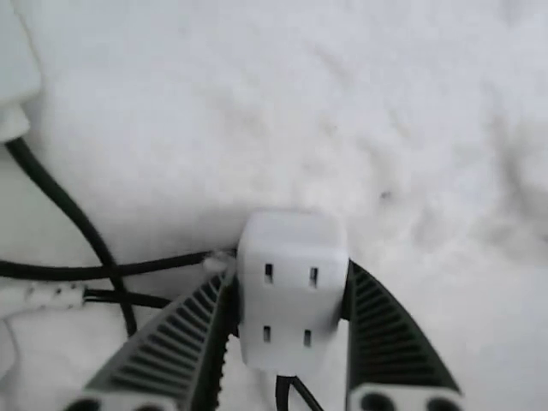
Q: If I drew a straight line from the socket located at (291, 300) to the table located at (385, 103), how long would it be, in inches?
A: 2.6 in
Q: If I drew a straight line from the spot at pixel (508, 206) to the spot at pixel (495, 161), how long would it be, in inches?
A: 0.7 in
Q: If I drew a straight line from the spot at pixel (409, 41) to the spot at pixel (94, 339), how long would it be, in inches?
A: 6.3 in
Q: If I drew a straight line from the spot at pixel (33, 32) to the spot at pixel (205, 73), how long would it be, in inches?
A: 2.0 in
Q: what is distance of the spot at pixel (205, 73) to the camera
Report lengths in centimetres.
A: 11.1 cm
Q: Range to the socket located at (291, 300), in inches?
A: 4.6 in
